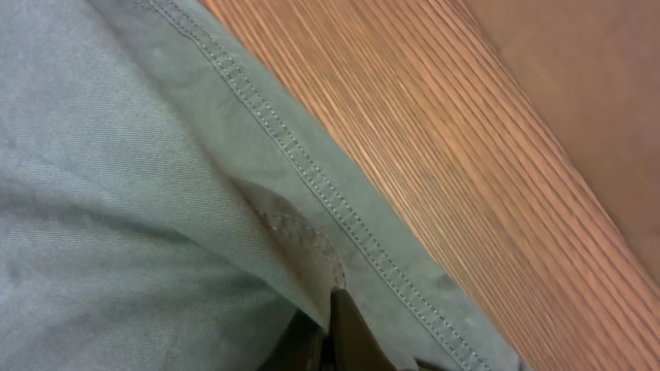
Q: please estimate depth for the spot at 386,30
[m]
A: 0.211 m
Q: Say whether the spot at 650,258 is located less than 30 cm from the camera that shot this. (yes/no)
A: Yes
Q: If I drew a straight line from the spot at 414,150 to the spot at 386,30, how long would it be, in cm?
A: 8.1 cm
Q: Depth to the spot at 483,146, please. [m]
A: 0.205 m
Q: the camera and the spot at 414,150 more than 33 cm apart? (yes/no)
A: No
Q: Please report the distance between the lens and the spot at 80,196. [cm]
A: 13.7 cm
